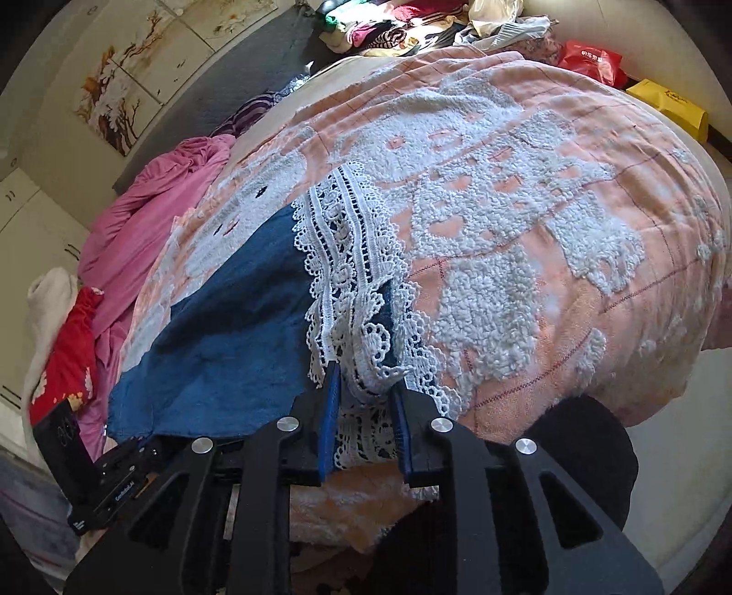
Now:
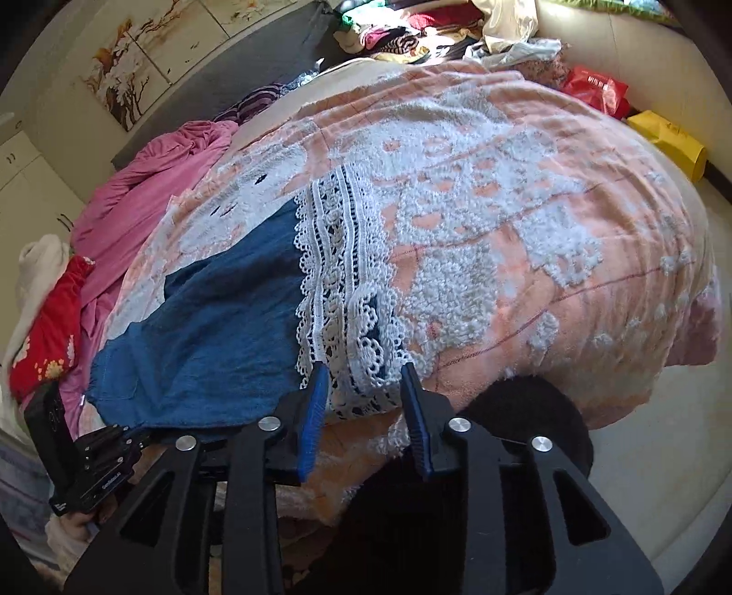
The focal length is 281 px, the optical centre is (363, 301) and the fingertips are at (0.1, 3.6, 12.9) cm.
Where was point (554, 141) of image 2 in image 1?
[571, 122]
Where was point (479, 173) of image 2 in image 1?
[497, 165]
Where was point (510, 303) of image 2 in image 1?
[554, 322]
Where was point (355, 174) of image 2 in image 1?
[353, 170]
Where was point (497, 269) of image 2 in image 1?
[536, 282]
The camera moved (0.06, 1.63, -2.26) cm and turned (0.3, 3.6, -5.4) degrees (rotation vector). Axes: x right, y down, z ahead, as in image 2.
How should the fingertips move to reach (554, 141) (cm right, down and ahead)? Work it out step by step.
Same point in image 1: (571, 122)
Lens distortion: too large to triangulate
Estimated depth ~ 18.7 cm
Right of the camera ~ 18.1 cm
Down from the camera ~ -15.1 cm
Offset = (right, down, depth) - fingertips = (18.1, -15.1, 18.7) - (0.1, 3.6, 12.9) = (18.0, -18.7, 5.8) cm
Between the fingers? no
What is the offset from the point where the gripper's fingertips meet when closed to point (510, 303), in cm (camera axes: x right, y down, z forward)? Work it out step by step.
Same point in image 1: (554, 322)
Lens distortion: too large to triangulate
Estimated depth ~ 12.9 cm
Right of the camera ~ 7.5 cm
Down from the camera ~ 0.1 cm
Offset = (right, down, depth) - fingertips = (7.5, 0.1, 12.9) - (0.1, 3.6, 12.9) = (7.4, -3.5, 0.0) cm
Between the fingers? no
